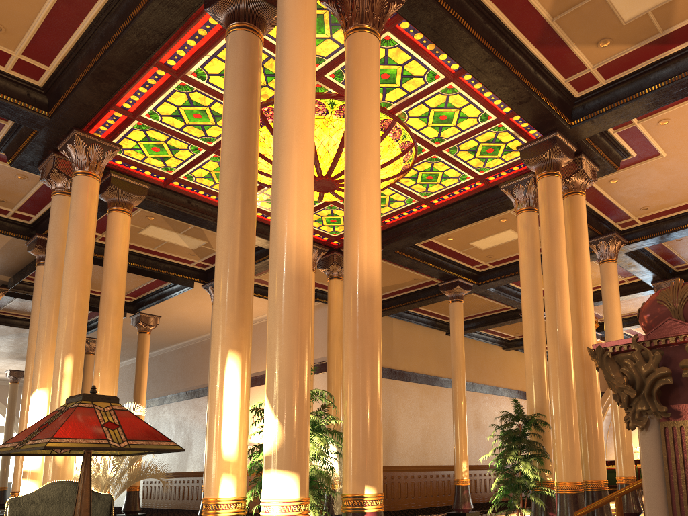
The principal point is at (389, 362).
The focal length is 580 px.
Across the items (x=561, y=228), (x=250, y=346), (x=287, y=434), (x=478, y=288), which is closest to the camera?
(x=287, y=434)

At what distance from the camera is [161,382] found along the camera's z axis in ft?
77.4

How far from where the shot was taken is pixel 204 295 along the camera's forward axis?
56.0 ft

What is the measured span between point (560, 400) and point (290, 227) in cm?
484

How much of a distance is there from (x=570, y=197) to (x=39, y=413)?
8456 mm

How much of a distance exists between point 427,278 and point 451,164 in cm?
591

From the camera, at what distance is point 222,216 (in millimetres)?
5308

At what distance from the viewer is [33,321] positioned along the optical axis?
37.5ft

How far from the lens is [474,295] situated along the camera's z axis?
56.2ft

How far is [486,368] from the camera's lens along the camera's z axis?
884 inches

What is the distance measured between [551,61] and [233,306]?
5295mm

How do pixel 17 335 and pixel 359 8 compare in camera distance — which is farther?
pixel 17 335

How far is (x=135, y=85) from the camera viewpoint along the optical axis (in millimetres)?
7691

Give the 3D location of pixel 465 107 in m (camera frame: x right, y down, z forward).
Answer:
(1.02, -3.63, 8.31)

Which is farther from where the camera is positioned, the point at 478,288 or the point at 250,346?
the point at 478,288

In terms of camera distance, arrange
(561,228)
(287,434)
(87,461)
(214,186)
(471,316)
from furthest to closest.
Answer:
1. (471,316)
2. (214,186)
3. (561,228)
4. (287,434)
5. (87,461)

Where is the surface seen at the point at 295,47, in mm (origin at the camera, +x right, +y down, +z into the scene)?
(-838, -2679, 4973)

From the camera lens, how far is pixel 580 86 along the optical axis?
795 centimetres

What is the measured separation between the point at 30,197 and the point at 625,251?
12163mm

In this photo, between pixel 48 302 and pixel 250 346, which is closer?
pixel 250 346

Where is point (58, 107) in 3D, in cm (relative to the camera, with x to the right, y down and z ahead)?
(-443, -335, 771)

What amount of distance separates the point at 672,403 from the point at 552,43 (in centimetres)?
690

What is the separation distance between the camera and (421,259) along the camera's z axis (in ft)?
44.7
